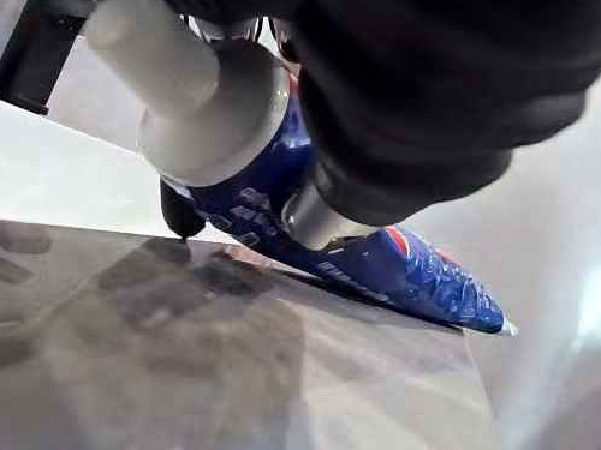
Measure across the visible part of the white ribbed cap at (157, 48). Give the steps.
True span: about 1.7 cm
Endpoints: (125, 80), (183, 23)
Span in the image = sqrt((183 - 125)^2 + (80 - 23)^2) = 81 px
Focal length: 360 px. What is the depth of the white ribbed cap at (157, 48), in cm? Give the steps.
Depth = focal length * true span / span in the image = 360 * 1.7 / 81 = 7.6 cm
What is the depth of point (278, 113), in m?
0.093
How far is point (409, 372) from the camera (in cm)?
11.3
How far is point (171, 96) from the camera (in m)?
0.084
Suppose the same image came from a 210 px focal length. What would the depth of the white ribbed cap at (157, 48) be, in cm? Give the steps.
Depth = focal length * true span / span in the image = 210 * 1.7 / 81 = 4.4 cm
